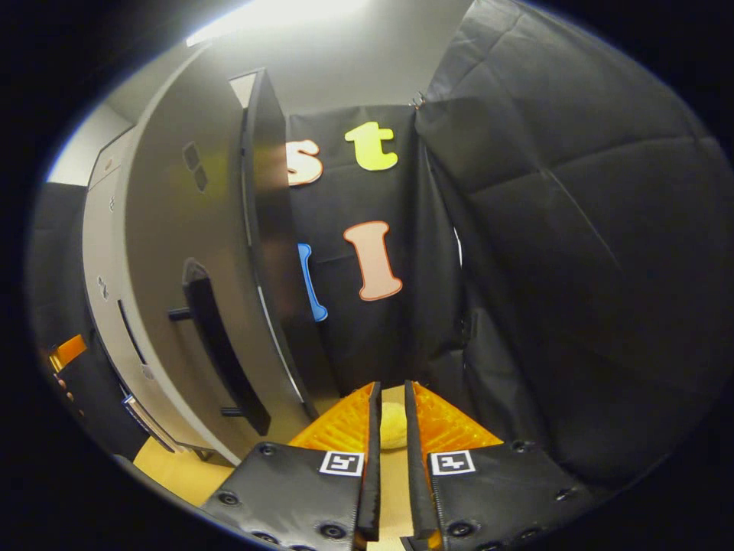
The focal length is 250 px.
Comparing the point at (552, 197) with the point at (240, 122), the object at greater depth is the point at (552, 197).
A straight line from the point at (240, 122) to the point at (527, 131) would be 51 centimeters long.
Depth-wise, of the point at (378, 271) and the point at (527, 131), the nearer is the point at (527, 131).
The direct distance between the point at (378, 271) and the point at (504, 278) works out to 42 centimeters.
